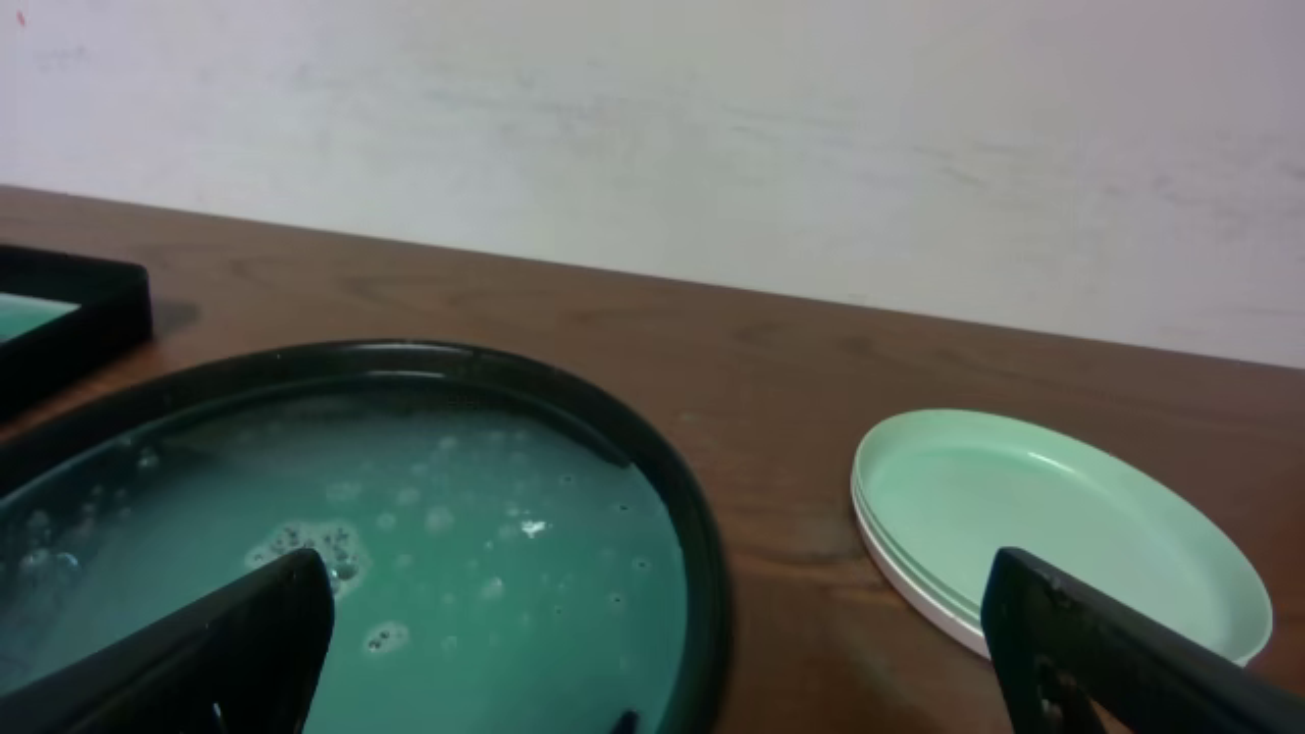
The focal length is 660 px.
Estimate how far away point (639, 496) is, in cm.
35.9
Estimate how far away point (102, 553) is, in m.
0.293
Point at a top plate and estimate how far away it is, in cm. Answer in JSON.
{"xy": [975, 482], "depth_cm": 38.7}
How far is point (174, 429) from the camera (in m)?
0.365
